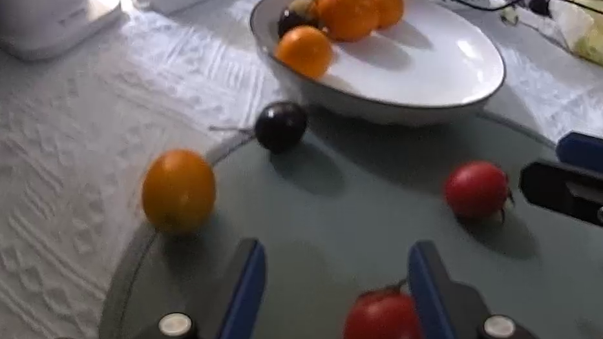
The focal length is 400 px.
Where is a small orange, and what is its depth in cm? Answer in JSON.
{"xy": [305, 49], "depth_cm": 21.9}
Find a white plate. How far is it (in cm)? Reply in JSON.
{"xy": [431, 69], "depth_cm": 27.7}
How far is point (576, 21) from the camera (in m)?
0.359
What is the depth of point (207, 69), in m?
0.248
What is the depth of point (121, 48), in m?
0.249
